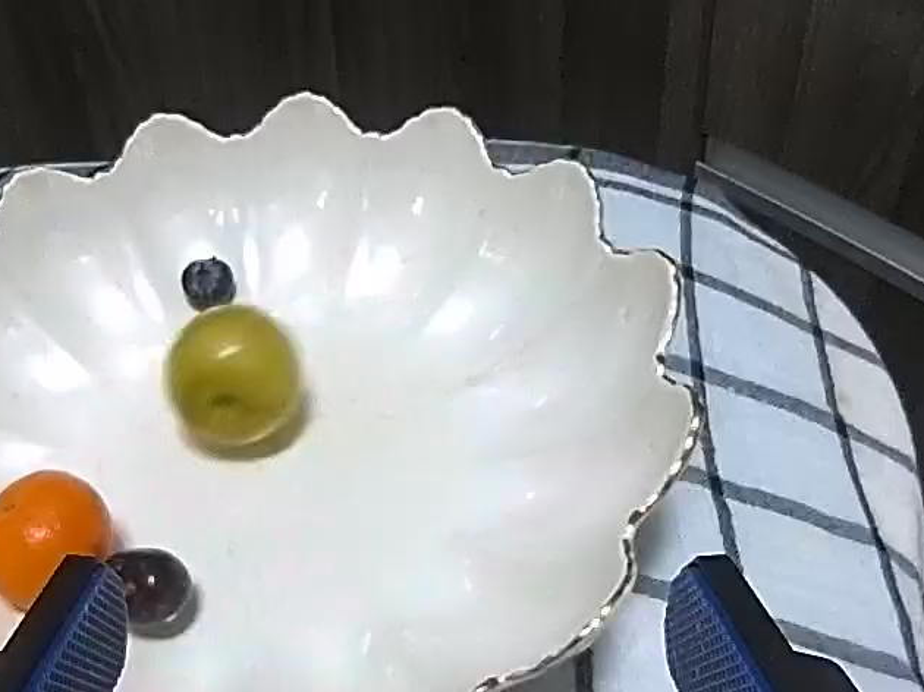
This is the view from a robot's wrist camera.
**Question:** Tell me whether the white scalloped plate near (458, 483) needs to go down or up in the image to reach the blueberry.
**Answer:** Up.

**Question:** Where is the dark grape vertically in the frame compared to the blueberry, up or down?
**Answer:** Down.

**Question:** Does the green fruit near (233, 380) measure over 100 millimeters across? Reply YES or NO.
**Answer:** NO.

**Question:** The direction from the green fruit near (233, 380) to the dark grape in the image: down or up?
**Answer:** Down.

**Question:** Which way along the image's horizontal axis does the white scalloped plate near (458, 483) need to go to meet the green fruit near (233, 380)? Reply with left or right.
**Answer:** Left.

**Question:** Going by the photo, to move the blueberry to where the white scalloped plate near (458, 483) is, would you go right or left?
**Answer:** Right.

